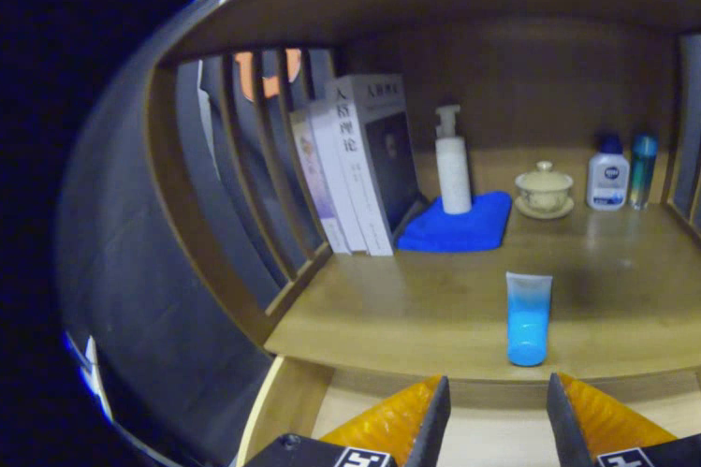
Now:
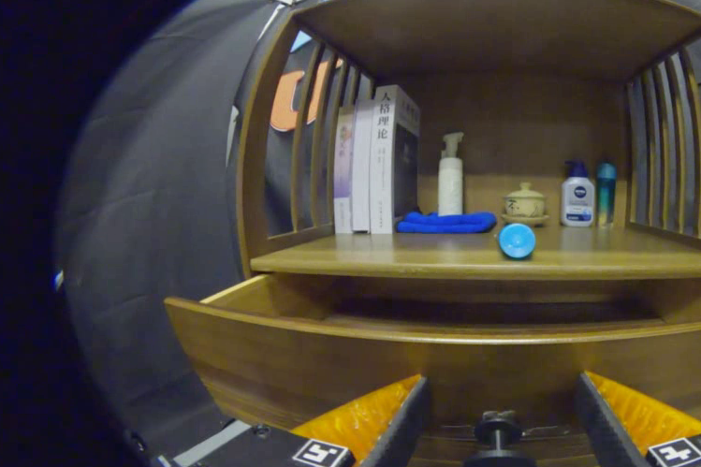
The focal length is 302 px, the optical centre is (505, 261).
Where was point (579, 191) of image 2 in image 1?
[611, 172]
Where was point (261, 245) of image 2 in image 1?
[260, 324]
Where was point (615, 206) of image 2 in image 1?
[651, 183]
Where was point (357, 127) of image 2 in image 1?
[318, 138]
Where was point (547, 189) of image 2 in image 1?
[570, 166]
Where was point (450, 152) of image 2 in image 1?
[447, 129]
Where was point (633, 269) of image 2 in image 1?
[647, 374]
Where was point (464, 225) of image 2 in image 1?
[472, 241]
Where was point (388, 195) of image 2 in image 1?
[378, 213]
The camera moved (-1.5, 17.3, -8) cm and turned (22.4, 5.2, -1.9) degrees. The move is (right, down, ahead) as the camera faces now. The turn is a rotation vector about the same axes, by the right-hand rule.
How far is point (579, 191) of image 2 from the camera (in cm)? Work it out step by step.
Match in image 1: (611, 172)
Lens distortion: too large to triangulate
Depth by eye ≈ 52.9 cm
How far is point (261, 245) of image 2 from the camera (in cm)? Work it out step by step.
Match in image 1: (260, 324)
Lens distortion: too large to triangulate
Depth by eye ≈ 25.1 cm
